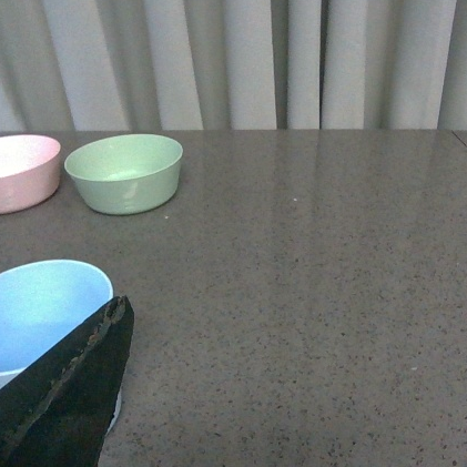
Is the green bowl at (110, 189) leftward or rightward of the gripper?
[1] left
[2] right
1
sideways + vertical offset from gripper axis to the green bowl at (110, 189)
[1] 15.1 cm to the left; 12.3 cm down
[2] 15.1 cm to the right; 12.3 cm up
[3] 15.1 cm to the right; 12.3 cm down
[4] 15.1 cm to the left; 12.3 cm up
1
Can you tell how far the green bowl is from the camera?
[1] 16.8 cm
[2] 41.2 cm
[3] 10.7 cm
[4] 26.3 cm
2
